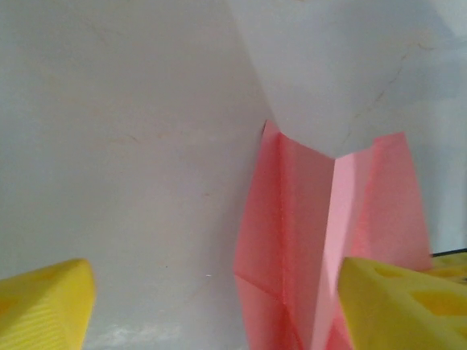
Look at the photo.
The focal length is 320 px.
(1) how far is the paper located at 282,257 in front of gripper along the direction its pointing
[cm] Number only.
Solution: 9.3
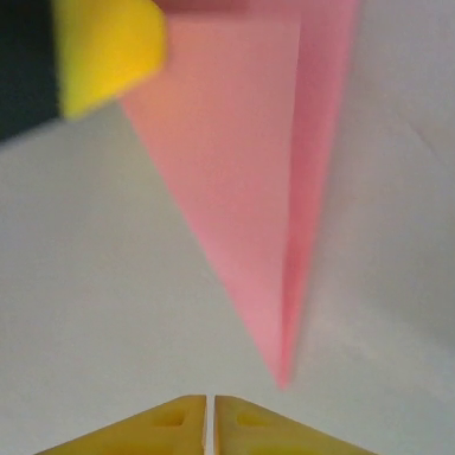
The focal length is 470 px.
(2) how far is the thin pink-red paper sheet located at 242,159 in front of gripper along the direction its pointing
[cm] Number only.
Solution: 6.0
